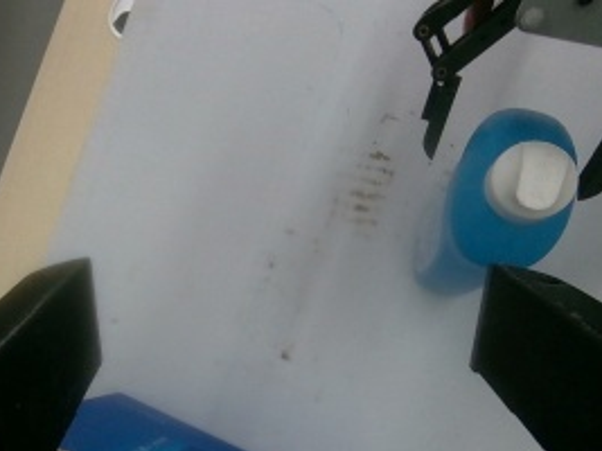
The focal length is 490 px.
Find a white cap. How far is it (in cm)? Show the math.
Position in the image: (533, 177)
Edge pixels: (514, 148), (548, 214)
Apparent span = √((548 - 514)² + (214 - 148)²) = 74 px
Physical span ≈ 3.1 cm
Depth = focal length × physical span / apparent span = 490 × 3.1 / 74 = 20.5 cm
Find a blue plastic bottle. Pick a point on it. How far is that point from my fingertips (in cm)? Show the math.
Where the fingertips would meet: pixel (279, 303), depth ≈ 11.4 cm
Blue plastic bottle: pixel (501, 222), depth ≈ 21.9 cm
Ahead = object depth - fingertip depth = 21.9 - 11.4 = 10.5 cm
Right of the fingertips ≈ 10.9 cm
Down from the fingertips ≈ -3.0 cm
Straight-line distance = √(ahead² + right² + down²) = √(10.5² + 10.9² + (-3.0)²) = 15.4 cm
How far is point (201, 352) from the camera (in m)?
0.421
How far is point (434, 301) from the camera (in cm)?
38.2
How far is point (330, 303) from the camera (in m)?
0.400
